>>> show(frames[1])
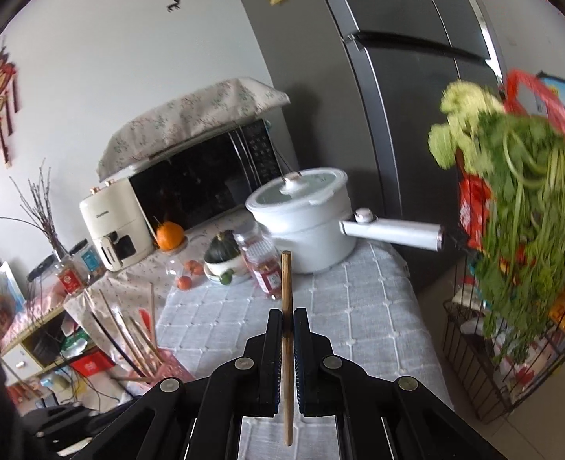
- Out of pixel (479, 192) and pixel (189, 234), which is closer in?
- Pixel (479, 192).
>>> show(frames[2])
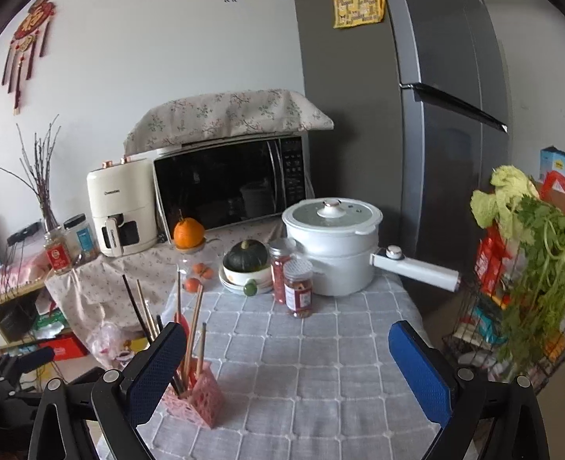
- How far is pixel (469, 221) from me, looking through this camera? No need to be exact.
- 71cm.
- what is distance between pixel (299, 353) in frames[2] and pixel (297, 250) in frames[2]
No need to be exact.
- 21cm.
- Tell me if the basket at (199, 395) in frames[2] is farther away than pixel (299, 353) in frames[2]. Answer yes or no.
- No.
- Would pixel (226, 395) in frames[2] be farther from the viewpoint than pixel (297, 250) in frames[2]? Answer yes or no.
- No.
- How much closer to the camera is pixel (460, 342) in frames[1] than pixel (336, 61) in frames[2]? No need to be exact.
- 32cm.
